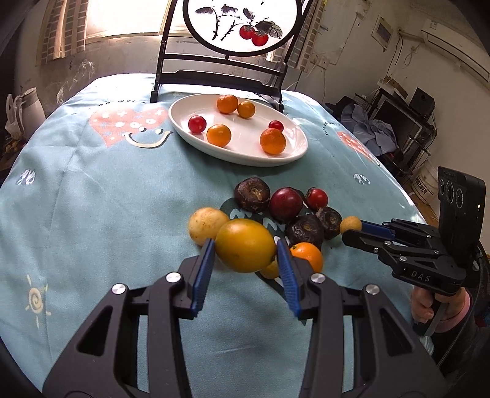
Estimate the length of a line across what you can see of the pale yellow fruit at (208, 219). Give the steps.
Actual size ≈ 3.5 cm
Edges: (192, 240), (217, 209)
Apparent size = √((217 − 192)² + (240 − 209)²) = 40 px
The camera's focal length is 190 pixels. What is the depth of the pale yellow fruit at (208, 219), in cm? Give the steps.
Distance = focal length × actual size ÷ apparent size = 190 × 3.5 ÷ 40 = 16.6 cm
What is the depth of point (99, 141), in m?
0.21
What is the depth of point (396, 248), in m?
0.12
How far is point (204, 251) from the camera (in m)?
0.10
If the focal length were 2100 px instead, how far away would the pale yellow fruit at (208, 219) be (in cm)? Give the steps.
Distance = focal length × actual size ÷ apparent size = 2100 × 3.5 ÷ 40 = 183.8 cm
